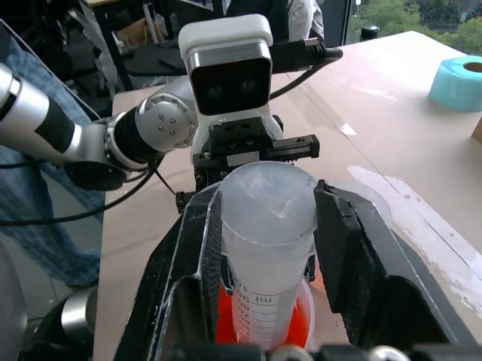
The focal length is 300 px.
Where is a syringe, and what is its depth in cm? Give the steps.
Pixel: (268, 214)
Edge pixels: (228, 256), (310, 254)
Apparent size = √((310 - 228)² + (256 - 254)²) = 82 px
Real size ≈ 3.1 cm
Depth = focal length · real size / apparent size = 300 · 3.1 / 82 = 11.3 cm
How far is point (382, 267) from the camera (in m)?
0.06
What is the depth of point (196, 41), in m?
0.14
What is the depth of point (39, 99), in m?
0.28
